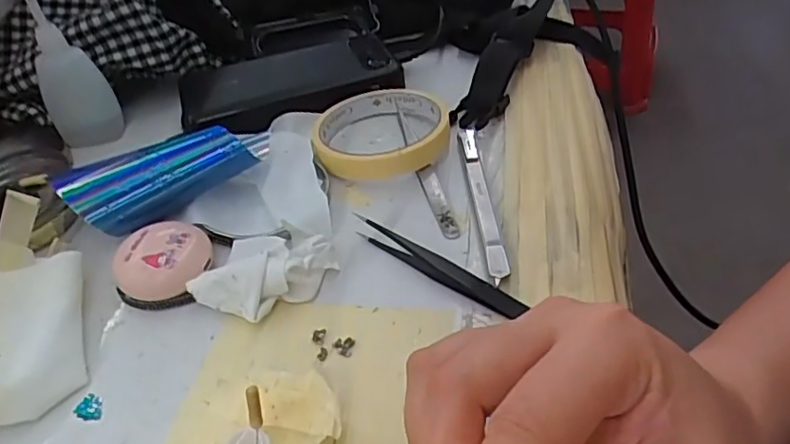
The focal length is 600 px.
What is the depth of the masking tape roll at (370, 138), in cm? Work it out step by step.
Edge pixels: (311, 142), (449, 125)
Real size across the view ≈ 9.1 cm
Apparent size = √((449 − 311)² + (142 − 125)²) = 139 px
Distance = focal length × real size ÷ apparent size = 600 × 9.1 ÷ 139 = 39.3 cm
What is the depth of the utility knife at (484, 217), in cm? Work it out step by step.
Edge pixels: (463, 128), (501, 281)
Real size across the view ≈ 9.0 cm
Apparent size = √((501 − 463)² + (281 − 128)²) = 158 px
Distance = focal length × real size ÷ apparent size = 600 × 9.0 ÷ 158 = 34.2 cm
